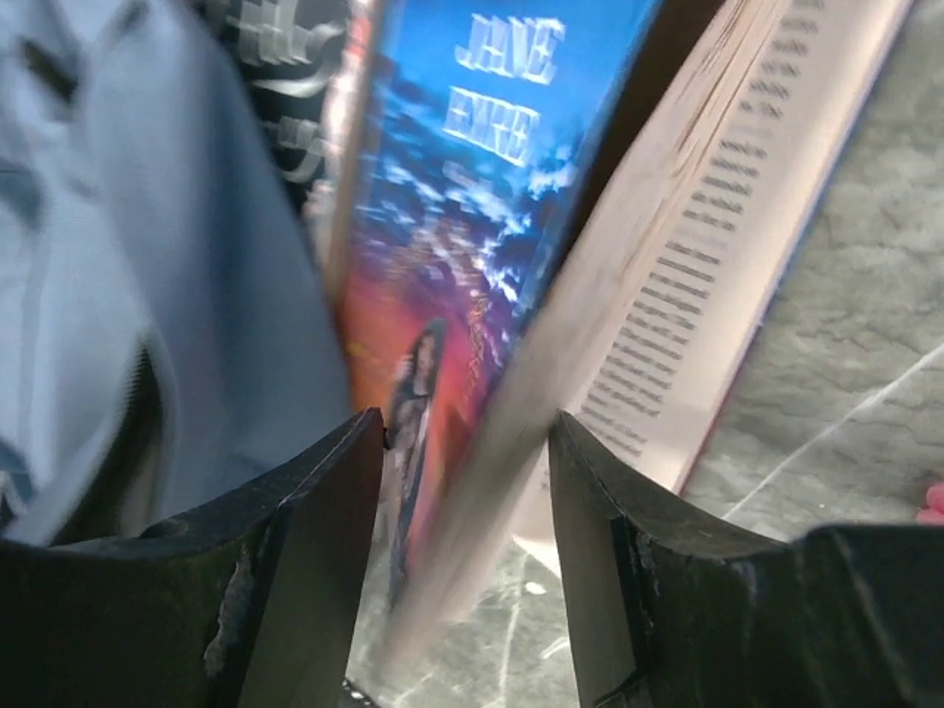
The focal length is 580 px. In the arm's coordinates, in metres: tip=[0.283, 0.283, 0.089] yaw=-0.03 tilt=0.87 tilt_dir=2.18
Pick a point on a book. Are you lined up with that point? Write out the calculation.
Book: pixel (654, 398)
Spot straight below the gripper: (585, 369)
Error right in the picture ≈ 0.024 m
Error up in the picture ≈ -0.008 m
Picture right, in the arm's axes = (cos(yaw), sin(yaw)) = (cos(-0.03), sin(-0.03)) = (1.000, -0.030)
Picture up, in the arm's axes = (-sin(yaw), cos(yaw)) = (0.030, 1.000)
Move = error right * picture right + error up * picture up = 0.024 * (1.000, -0.030) + (-0.008) * (0.030, 1.000) = (0.024, -0.009) m
Target = tip + move = (0.283, 0.283) + (0.024, -0.009) = (0.307, 0.274) m
Distance to move = sqrt(0.024^2 + (-0.009)^2) = 0.026 m
Lined up (within 0.02 m)? 0.026 >= 0.02, so no
